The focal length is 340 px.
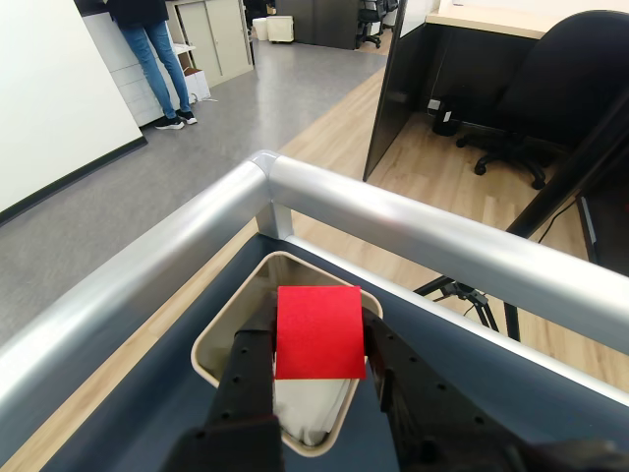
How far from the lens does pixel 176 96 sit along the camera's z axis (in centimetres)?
189.7

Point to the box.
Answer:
(222, 329)

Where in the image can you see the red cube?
(318, 332)

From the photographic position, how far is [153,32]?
5.182ft
